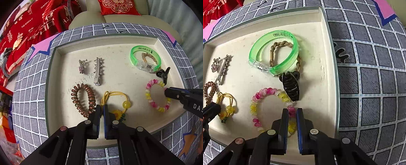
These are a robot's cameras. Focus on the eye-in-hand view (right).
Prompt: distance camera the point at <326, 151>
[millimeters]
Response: ~54 millimeters.

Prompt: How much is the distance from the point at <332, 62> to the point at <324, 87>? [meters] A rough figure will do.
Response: ~0.04 meters.

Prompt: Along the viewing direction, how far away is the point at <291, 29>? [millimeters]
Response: ~162 millimeters.

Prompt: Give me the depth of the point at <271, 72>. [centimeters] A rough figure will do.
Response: ~13 centimeters.

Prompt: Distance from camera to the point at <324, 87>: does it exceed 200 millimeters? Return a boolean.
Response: False

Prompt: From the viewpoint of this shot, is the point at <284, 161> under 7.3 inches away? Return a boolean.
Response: True

